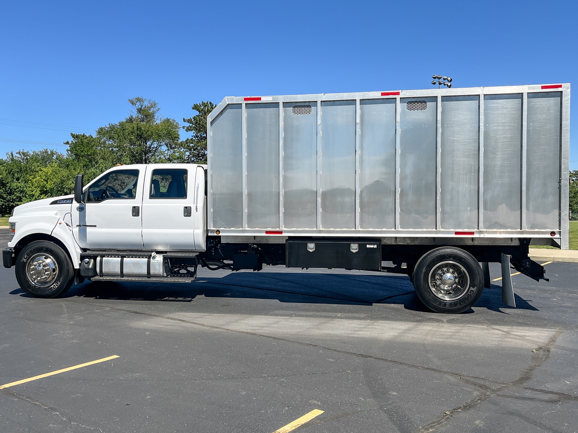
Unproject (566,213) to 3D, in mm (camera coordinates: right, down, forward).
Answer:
(4356, -52, 7819)

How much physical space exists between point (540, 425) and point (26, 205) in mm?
9166

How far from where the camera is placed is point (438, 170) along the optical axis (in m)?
8.09

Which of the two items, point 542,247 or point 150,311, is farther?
point 542,247

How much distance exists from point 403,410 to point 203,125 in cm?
6254

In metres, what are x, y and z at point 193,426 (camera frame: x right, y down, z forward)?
(-0.78, 1.72, 4.08)

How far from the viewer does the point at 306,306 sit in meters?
8.89

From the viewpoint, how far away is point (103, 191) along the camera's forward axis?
9.38m

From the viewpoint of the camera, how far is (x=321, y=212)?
27.7 feet

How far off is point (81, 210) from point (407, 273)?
6.11 meters

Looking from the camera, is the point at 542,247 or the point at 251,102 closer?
the point at 251,102

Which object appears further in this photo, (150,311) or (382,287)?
(382,287)

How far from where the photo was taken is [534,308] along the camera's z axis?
8642mm

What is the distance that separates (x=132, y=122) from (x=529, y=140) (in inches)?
2985

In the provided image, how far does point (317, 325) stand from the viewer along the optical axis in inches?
296

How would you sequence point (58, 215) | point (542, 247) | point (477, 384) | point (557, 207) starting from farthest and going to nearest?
point (542, 247)
point (58, 215)
point (557, 207)
point (477, 384)

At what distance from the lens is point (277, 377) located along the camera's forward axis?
523cm

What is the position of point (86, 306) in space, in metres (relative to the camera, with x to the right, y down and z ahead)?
(-3.55, 1.58, 8.75)

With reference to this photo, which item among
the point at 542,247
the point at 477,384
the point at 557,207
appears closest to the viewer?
the point at 477,384

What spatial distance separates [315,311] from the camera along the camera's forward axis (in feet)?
27.7

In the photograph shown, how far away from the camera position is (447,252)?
8188 mm

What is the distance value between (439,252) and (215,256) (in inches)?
157

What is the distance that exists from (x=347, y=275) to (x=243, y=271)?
2.69 metres
